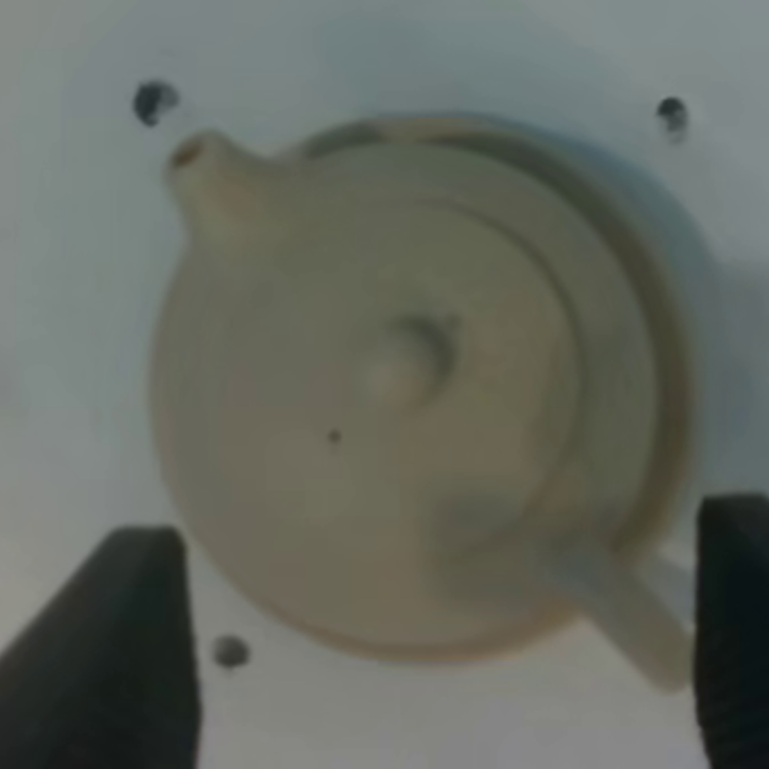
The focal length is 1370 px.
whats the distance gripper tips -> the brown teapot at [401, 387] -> 3.5in.
